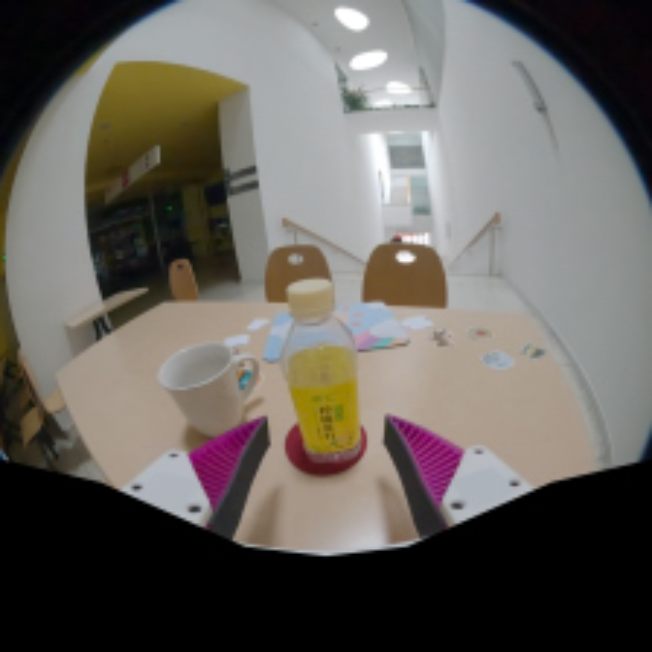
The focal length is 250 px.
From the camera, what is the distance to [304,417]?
27.8 centimetres

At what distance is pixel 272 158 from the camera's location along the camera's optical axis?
3.430m

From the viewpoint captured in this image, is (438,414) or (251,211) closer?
(438,414)

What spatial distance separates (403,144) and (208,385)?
6955 mm

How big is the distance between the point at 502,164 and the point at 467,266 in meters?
2.422

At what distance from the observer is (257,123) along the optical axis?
9.562 feet

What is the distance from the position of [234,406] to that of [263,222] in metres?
3.912

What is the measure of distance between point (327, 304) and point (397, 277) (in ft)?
3.653

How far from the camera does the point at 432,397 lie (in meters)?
0.424

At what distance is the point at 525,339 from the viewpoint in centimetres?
53.7

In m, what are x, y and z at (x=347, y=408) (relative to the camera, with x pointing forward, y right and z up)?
(0.272, 0.024, -0.093)

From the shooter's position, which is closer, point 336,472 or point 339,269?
point 336,472

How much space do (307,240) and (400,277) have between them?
3.665 metres

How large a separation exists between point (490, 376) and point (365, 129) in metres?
6.580

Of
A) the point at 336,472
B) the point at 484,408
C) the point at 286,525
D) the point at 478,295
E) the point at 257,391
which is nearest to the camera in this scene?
the point at 286,525

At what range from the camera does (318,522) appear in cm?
24.0

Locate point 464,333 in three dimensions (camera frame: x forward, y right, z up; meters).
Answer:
(0.608, 0.366, -0.021)

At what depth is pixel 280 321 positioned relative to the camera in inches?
30.44

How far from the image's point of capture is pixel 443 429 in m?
0.351

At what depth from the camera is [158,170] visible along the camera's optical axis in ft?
13.166

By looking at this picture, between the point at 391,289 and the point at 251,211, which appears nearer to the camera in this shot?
the point at 391,289

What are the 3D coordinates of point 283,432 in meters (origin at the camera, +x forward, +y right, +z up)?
(0.386, -0.069, -0.174)

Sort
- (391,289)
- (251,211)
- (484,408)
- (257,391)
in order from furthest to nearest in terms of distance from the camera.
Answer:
(251,211) → (391,289) → (257,391) → (484,408)
